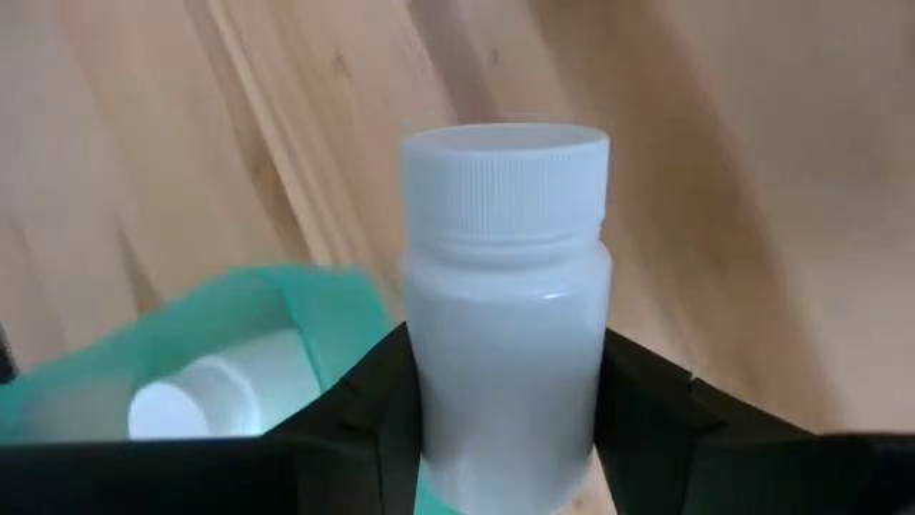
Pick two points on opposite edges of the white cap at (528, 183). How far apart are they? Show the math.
Actual span ≈ 3.2 cm
Edge pixels: (402, 183), (605, 183)
Span in pixels = 605 − 402 = 203 px
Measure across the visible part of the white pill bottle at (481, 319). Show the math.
Actual span ≈ 3.5 cm
Edge pixels: (406, 319), (605, 319)
Span in pixels = 605 − 406 = 199 px
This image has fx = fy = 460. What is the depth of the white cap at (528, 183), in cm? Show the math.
Depth = focal length × actual span / span in pixels = 460 × 3.2 / 203 = 7.3 cm
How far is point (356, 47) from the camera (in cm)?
20.1
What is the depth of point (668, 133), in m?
0.170
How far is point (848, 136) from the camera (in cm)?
15.4
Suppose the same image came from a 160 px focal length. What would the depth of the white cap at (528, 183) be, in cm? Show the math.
Depth = focal length × actual span / span in pixels = 160 × 3.2 / 203 = 2.5 cm
